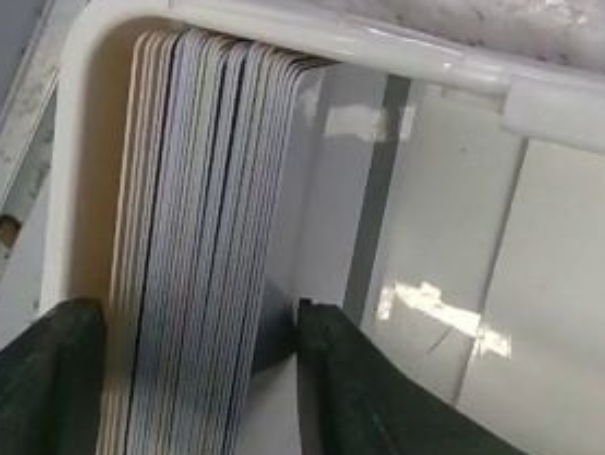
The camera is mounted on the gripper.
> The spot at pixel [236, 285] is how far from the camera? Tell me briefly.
In this image, the depth of the spot at pixel [236, 285] is roughly 137 mm.
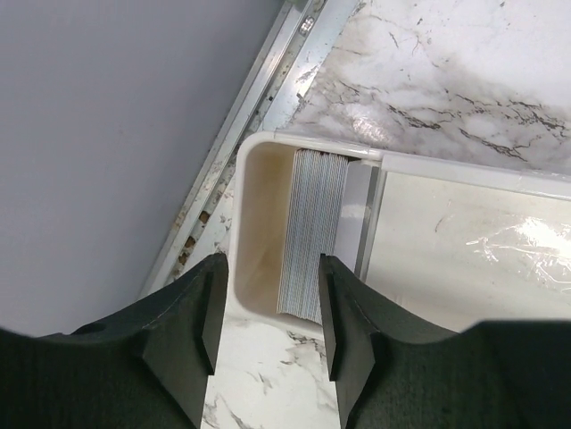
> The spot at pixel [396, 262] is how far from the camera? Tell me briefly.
In this image, the depth of the spot at pixel [396, 262] is roughly 212 mm.
